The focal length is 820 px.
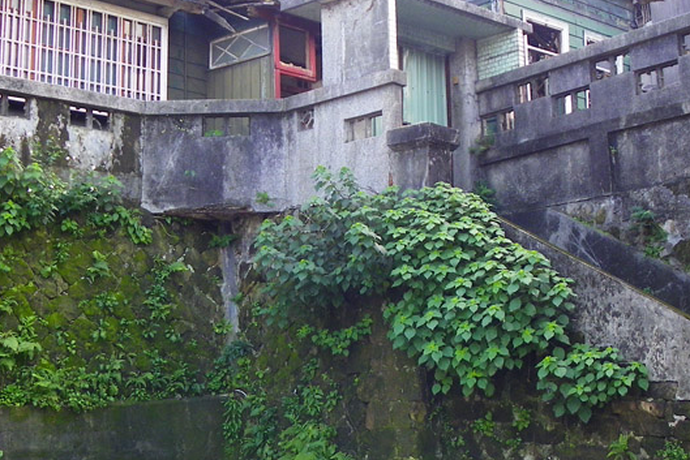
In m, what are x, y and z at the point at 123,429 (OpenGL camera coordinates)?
(-2.46, -2.22, -9.23)

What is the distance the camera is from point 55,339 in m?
9.14

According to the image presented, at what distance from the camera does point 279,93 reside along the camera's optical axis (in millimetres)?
13337

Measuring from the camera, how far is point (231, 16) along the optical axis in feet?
45.3

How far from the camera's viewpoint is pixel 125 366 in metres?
9.59

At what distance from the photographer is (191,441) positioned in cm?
969

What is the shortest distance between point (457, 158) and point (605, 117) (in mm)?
2276

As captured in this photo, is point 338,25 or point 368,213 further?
point 338,25

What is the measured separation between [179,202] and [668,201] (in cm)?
581

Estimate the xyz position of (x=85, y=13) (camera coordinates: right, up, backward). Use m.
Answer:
(-3.96, 3.30, -12.67)

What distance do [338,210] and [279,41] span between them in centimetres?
545

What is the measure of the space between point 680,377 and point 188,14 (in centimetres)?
1018

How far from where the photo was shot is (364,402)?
872 centimetres

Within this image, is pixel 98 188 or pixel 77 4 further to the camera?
pixel 77 4

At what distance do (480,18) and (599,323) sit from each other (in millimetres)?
5680

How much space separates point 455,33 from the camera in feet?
40.0

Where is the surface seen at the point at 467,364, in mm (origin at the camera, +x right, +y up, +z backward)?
(1155, -1263, -7714)

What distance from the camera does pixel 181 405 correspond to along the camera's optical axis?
9694 millimetres

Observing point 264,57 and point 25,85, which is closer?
point 25,85

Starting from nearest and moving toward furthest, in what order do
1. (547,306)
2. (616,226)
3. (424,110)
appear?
(547,306) < (616,226) < (424,110)

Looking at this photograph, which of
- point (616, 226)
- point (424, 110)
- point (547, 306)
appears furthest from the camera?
point (424, 110)

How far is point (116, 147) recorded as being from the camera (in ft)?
33.6

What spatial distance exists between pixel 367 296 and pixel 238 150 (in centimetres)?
286
